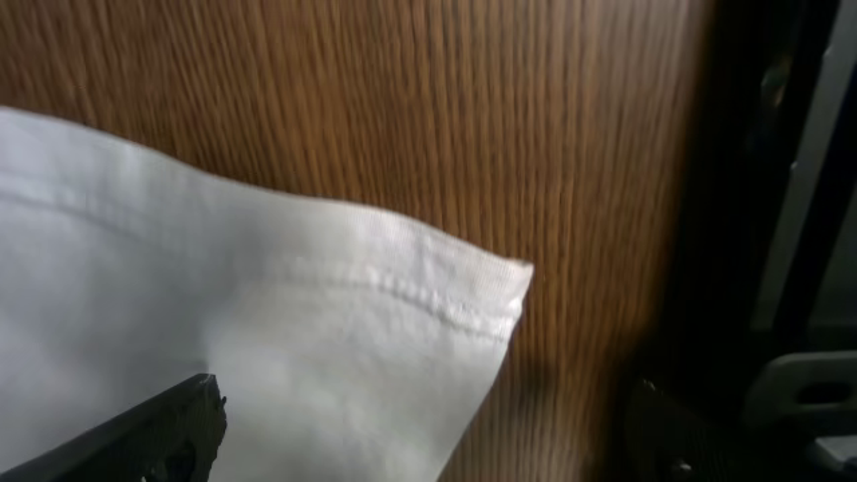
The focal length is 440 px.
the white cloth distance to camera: 4.5 inches
